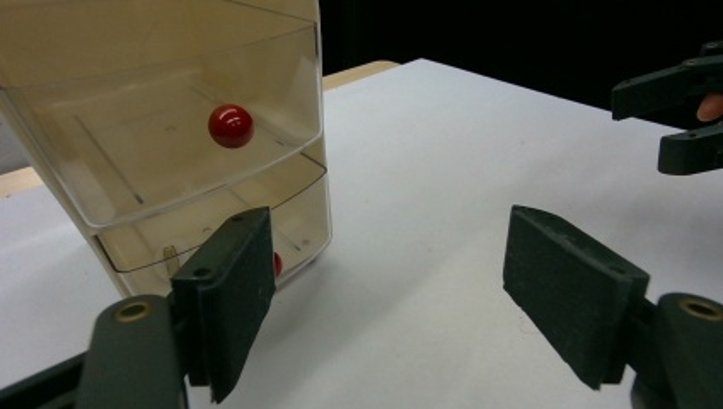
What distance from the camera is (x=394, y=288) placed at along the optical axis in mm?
254

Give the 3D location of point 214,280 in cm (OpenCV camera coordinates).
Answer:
(-2.6, 1.4, 6.6)

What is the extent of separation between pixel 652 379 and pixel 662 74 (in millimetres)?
239

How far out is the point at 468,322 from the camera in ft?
0.761

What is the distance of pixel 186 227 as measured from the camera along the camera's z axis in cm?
17.2

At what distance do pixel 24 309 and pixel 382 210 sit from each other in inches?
10.22

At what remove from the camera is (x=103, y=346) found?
0.181ft

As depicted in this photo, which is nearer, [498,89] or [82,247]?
[82,247]

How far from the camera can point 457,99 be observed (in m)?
0.512

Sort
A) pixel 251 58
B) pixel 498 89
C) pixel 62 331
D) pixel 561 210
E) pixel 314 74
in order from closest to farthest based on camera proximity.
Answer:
pixel 251 58 → pixel 314 74 → pixel 62 331 → pixel 561 210 → pixel 498 89

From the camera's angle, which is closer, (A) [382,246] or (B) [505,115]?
(A) [382,246]

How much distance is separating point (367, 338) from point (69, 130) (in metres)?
0.179

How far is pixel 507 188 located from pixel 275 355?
248 millimetres

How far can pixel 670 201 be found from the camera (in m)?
0.327

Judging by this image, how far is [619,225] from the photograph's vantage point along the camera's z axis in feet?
0.990

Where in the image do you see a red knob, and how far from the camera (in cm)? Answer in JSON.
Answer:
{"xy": [231, 125], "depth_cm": 14.2}

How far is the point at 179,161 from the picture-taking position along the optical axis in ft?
0.499

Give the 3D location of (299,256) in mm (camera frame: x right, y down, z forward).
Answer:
(-41, 34, 245)
